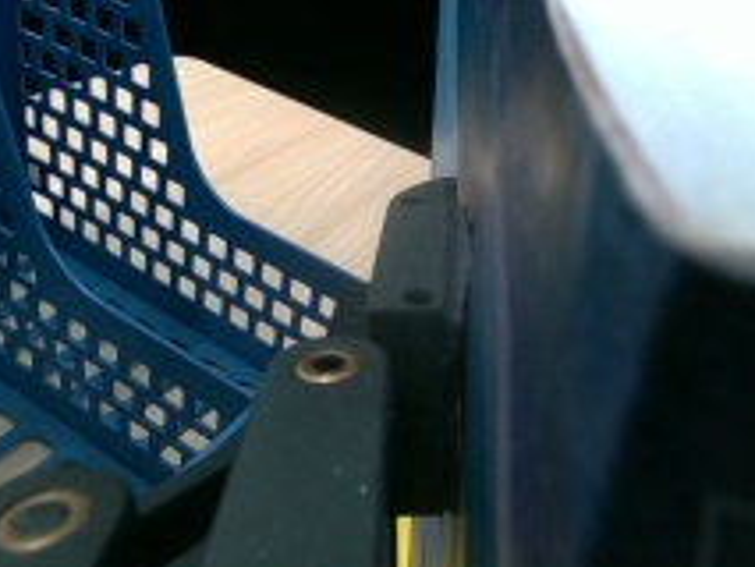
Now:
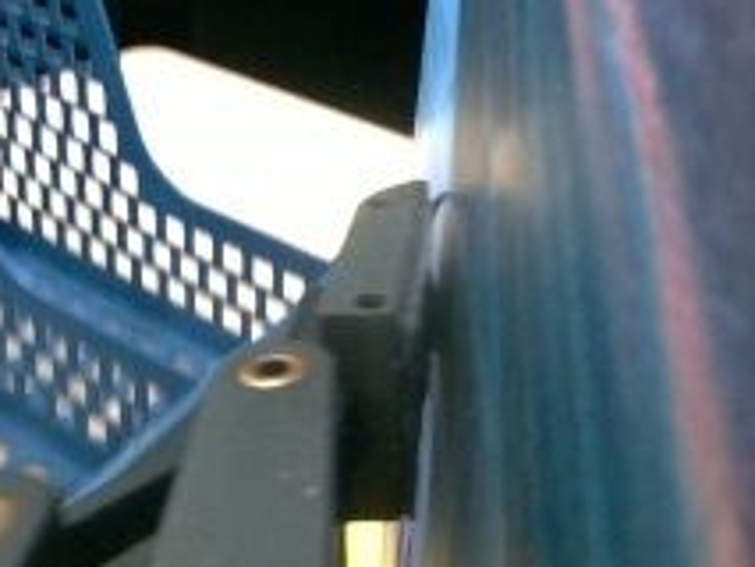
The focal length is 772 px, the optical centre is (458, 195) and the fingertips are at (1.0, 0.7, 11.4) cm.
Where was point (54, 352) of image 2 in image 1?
[101, 352]
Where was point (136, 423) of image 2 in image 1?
[178, 425]
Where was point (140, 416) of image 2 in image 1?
[182, 418]
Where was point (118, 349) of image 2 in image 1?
[162, 351]
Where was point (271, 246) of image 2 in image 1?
[310, 262]
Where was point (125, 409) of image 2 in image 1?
[168, 411]
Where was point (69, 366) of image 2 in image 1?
[114, 367]
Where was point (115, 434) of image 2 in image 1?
[157, 436]
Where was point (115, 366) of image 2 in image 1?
[157, 369]
